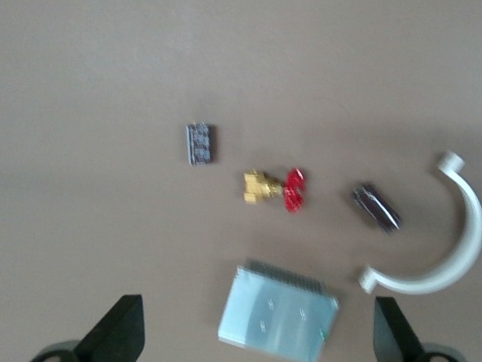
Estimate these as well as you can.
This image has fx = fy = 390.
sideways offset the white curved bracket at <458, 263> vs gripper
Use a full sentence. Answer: The horizontal offset in the image from the tool tip to the white curved bracket at <458, 263> is 22.6cm right.
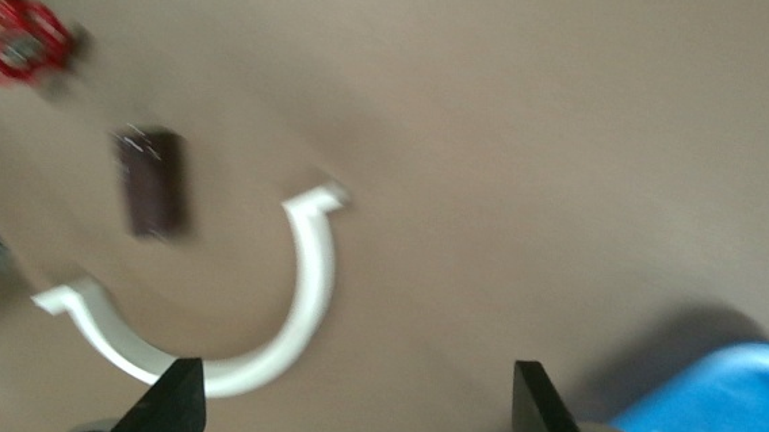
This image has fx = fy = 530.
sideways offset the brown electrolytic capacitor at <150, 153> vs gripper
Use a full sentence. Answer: The horizontal offset in the image from the tool tip to the brown electrolytic capacitor at <150, 153> is 12.7cm left.
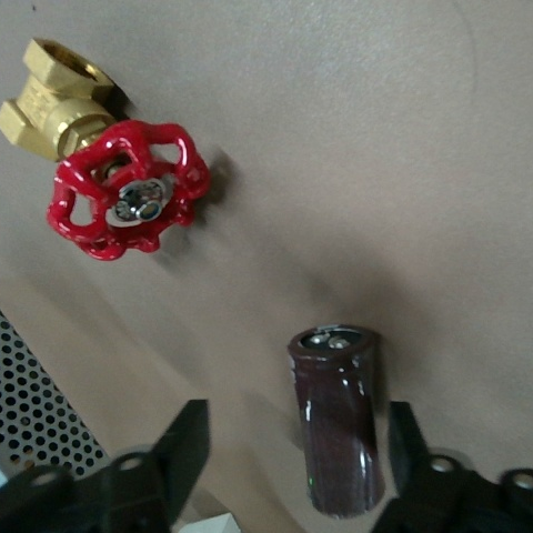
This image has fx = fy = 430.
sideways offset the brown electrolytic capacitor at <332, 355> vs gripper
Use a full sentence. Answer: The horizontal offset in the image from the tool tip to the brown electrolytic capacitor at <332, 355> is 1.3cm right.
